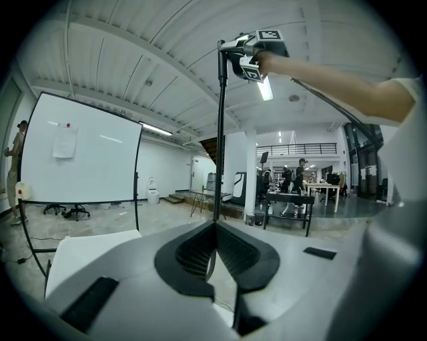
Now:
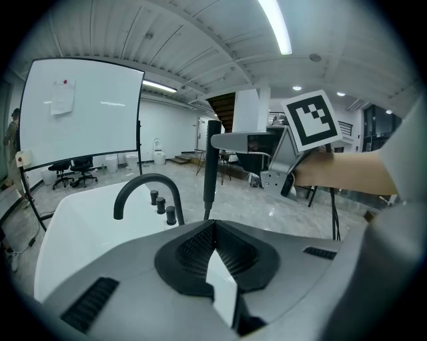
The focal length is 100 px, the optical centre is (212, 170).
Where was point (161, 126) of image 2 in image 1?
[156, 165]
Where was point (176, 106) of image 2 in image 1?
[171, 146]
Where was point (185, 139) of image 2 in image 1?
[179, 178]
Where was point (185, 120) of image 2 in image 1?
[180, 160]
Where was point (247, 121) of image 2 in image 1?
[237, 160]
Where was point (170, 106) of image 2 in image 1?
[165, 147]
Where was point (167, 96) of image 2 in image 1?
[162, 137]
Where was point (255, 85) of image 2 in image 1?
[242, 128]
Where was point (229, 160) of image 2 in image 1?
[223, 199]
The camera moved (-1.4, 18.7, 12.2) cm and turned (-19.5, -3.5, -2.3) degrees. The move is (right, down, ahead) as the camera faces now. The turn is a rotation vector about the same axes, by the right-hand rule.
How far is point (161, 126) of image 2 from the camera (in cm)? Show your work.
Match in image 1: (156, 165)
Lens distortion: too large to triangulate
Depth ~ 384.4 cm
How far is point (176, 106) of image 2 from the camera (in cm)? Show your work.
Match in image 1: (171, 146)
Lens distortion: too large to triangulate
Depth ~ 401.4 cm
